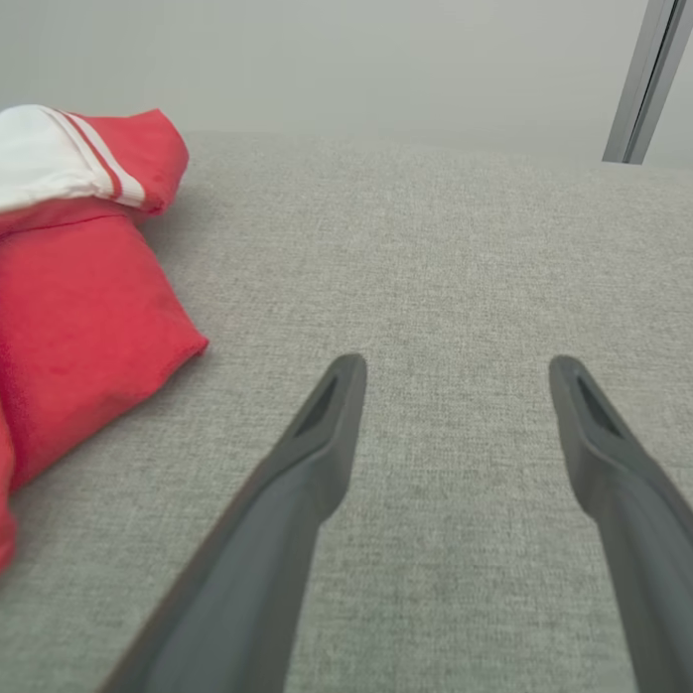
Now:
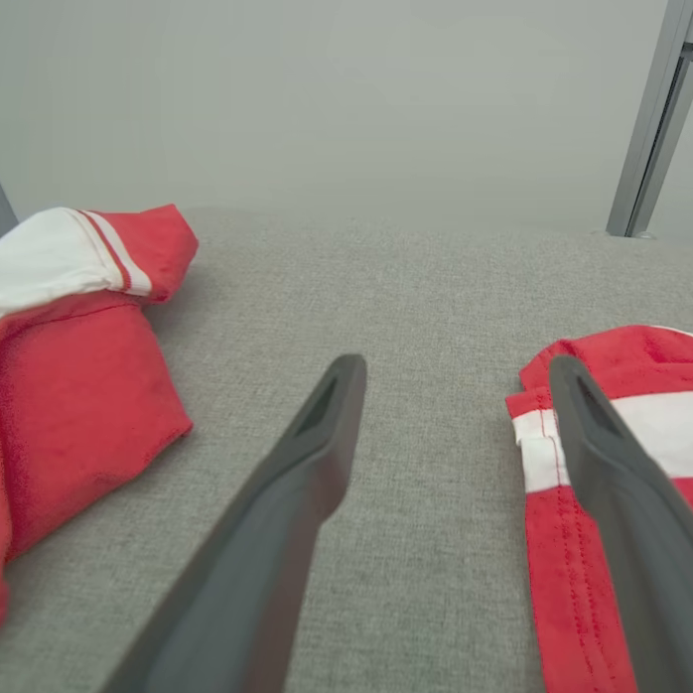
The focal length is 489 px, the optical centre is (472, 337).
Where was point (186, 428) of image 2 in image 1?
[200, 345]
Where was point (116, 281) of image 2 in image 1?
[105, 186]
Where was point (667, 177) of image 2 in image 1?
[664, 109]
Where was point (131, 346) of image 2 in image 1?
[129, 258]
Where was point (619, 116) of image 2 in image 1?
[617, 42]
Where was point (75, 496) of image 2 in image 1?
[83, 419]
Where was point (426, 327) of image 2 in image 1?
[447, 244]
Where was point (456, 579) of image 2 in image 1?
[517, 490]
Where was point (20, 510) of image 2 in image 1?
[20, 434]
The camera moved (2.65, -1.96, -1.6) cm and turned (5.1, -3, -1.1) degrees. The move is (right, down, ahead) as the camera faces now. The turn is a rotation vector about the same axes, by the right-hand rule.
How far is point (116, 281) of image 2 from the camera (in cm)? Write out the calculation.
Same point in image 1: (105, 186)
Lens distortion: too large to triangulate
Depth by eye ≈ 21.4 cm
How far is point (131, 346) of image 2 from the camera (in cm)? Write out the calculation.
Same point in image 1: (129, 258)
Lens distortion: too large to triangulate
Depth by eye ≈ 20.6 cm
